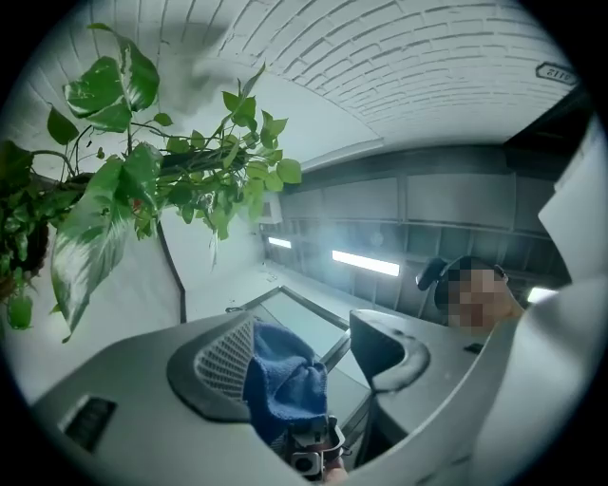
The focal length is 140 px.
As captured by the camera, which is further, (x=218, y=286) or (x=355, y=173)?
(x=218, y=286)

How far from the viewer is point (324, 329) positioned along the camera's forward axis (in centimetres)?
240.0

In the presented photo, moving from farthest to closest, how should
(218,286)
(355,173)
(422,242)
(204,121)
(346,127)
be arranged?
(218,286) → (355,173) → (422,242) → (346,127) → (204,121)

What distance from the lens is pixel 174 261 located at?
3.380m

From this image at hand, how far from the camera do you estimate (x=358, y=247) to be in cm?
252.2

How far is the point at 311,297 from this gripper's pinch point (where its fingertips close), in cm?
331.2

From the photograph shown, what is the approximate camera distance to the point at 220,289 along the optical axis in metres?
3.943

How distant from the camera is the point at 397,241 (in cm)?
198.2

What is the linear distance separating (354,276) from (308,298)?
1.179 m

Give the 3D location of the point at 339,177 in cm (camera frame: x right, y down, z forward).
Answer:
(65.0, -112.4, 238.2)

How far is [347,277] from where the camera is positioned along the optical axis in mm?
2884

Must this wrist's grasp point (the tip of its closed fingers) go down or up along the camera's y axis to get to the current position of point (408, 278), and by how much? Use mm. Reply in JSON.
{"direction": "down", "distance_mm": 556}

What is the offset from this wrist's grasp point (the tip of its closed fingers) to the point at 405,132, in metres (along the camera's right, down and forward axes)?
(0.879, -1.001, 0.800)

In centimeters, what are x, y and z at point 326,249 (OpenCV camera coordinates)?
(51.2, 17.4, 310.8)

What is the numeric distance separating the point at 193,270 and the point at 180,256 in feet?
1.936

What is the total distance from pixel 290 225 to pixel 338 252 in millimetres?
1723

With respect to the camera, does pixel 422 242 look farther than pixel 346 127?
Yes

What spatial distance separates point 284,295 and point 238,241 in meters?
2.539

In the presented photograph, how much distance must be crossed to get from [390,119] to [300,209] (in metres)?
2.292

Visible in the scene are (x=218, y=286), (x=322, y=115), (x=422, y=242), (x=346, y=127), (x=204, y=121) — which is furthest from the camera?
(x=218, y=286)

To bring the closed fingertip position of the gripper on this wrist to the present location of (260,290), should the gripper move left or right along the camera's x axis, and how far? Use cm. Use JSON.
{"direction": "left", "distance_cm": 116.6}

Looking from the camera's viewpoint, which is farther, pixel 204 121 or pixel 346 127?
pixel 346 127

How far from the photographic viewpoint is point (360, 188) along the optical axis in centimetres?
187.3

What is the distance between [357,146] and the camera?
133.8cm

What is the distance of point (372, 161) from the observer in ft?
6.203

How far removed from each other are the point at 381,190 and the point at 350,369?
2604 mm

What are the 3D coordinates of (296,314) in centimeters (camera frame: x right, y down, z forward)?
(-12.8, 156.5, 285.5)
